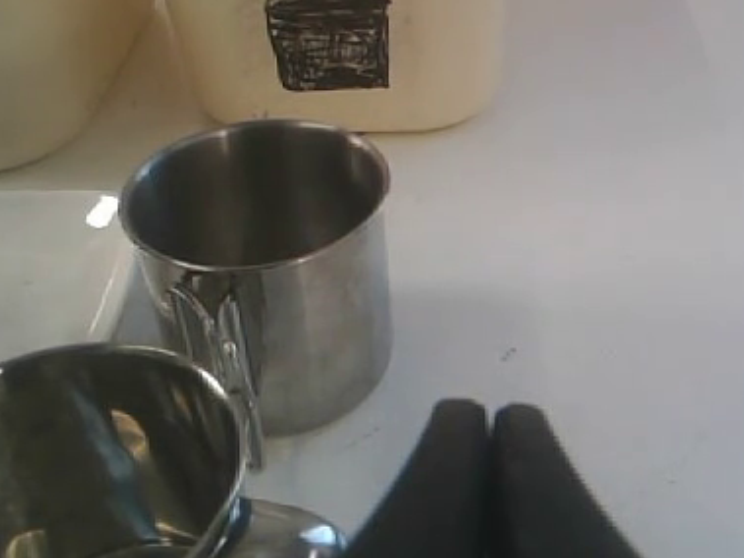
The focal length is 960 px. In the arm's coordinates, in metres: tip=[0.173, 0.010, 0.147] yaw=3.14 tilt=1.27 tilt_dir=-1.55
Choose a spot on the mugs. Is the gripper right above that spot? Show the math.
Mugs: pixel (38, 502)
Where the gripper would land: below the image
Offset right in the image ≈ -0.138 m
Offset up in the image ≈ 0.102 m
Image right, in the arm's axes = (cos(yaw), sin(yaw)) = (cos(3.14), sin(3.14)) = (-1.000, 0.002)
Image up, in the arm's axes = (-sin(yaw), cos(yaw)) = (-0.002, -1.000)
Move = offset right × image right + offset up × image up = -0.138 × (-1.000, 0.002) + 0.102 × (-0.002, -1.000) = (0.138, -0.102) m
Target = tip + move = (0.173, 0.010) + (0.138, -0.102) = (0.311, -0.092) m
Distance to move = √(0.138² + (-0.102)²) = 0.172 m
Lined up (within 0.02 m)? 0.172 ≥ 0.02, so no
